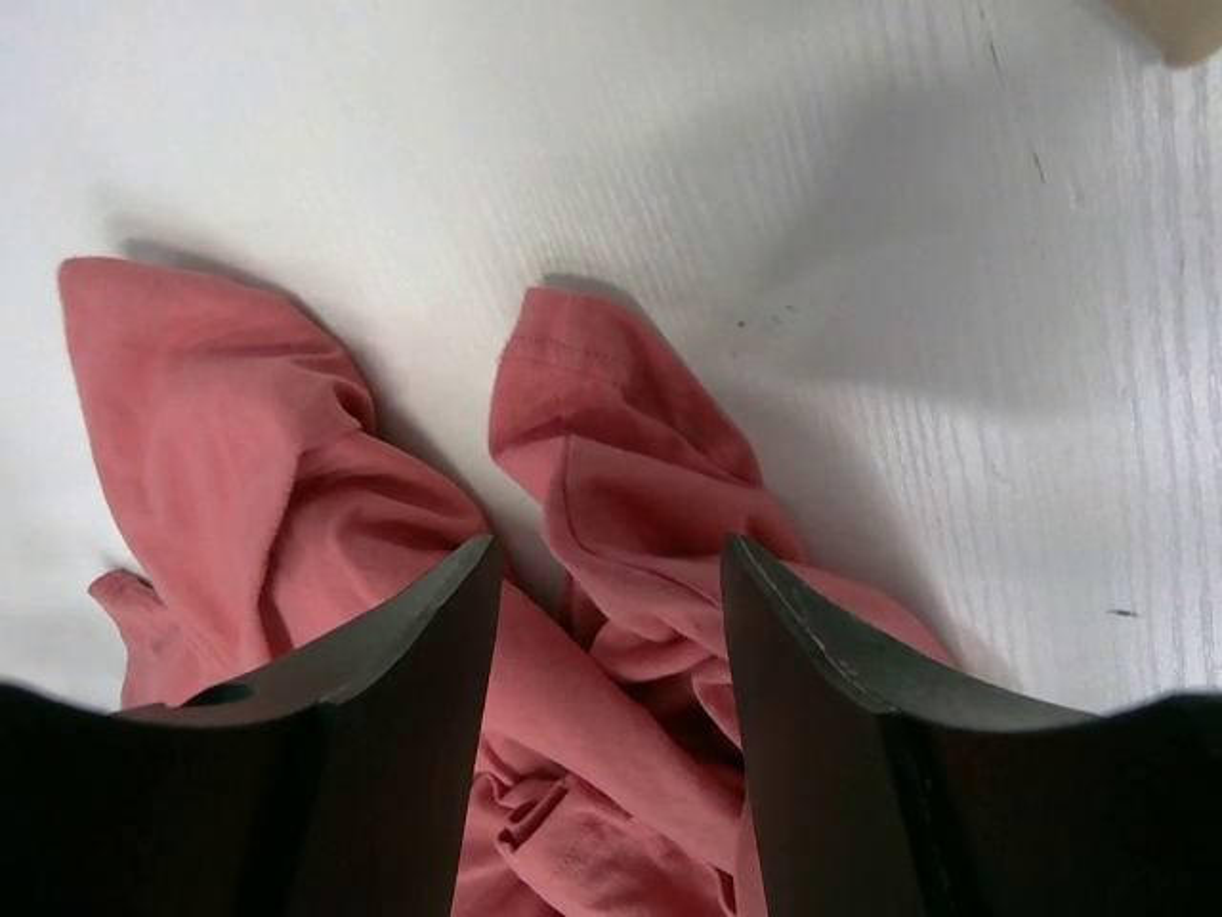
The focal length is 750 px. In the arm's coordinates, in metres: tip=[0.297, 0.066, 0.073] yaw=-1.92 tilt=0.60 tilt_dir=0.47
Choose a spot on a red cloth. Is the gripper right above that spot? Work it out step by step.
Red cloth: at (273, 520)
Spot straight below the gripper: (715, 435)
Gap right in the picture ~ -0.120 m
Gap up in the picture ~ -0.033 m
Picture right, in the arm's axes = (cos(yaw), sin(yaw)) = (cos(-1.92), sin(-1.92)) = (-0.342, -0.940)
Picture up, in the arm's axes = (-sin(yaw), cos(yaw)) = (0.940, -0.342)
Move = gap right * picture right + gap up * picture up = -0.120 * (-0.342, -0.940) + (-0.033) * (0.940, -0.342) = (0.010, 0.124) m
New position = tip + move = (0.297, 0.066) + (0.010, 0.124) = (0.307, 0.190) m
Length of the move = sqrt(0.010**2 + 0.124**2) = 0.124 m
Lined up (within 0.02 m)? 0.124 >= 0.02, so no
